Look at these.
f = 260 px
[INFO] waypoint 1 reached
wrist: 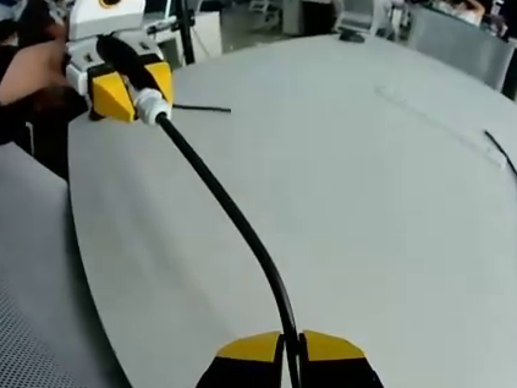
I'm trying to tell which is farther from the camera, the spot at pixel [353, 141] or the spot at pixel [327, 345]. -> spot at pixel [353, 141]
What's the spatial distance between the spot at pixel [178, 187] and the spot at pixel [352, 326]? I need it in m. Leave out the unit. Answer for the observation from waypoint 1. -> 0.242
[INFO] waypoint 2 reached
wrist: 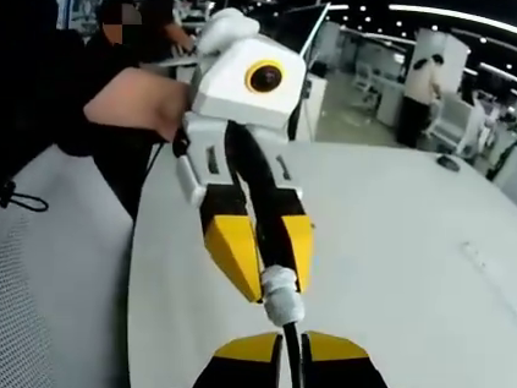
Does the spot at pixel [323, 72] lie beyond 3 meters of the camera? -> Yes.
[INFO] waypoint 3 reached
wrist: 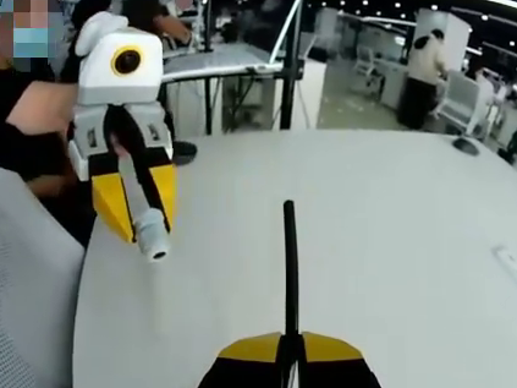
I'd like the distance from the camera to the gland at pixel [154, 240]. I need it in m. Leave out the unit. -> 0.142
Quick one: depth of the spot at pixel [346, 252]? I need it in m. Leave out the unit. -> 0.291
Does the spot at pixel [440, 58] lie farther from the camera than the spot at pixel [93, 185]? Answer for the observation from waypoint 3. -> Yes.
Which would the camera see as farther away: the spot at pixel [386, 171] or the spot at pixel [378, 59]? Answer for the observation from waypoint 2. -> spot at pixel [378, 59]
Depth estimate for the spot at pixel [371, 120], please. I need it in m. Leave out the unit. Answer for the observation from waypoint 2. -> 3.877
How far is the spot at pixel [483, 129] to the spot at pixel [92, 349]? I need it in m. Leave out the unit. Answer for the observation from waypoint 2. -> 3.673
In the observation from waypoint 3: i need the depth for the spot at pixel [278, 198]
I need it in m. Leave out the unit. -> 0.371
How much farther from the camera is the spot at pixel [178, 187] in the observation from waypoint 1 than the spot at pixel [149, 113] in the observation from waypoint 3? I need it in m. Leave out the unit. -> 0.094
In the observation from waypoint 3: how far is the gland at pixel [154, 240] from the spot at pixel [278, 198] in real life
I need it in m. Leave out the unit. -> 0.247
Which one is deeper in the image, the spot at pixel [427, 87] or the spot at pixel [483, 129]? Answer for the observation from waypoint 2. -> spot at pixel [427, 87]
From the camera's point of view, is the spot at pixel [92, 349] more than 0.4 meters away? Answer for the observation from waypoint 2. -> No.
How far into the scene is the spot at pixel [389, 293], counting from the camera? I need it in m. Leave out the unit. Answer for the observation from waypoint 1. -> 0.196
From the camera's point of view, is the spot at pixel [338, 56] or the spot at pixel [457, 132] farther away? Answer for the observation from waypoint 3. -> spot at pixel [338, 56]
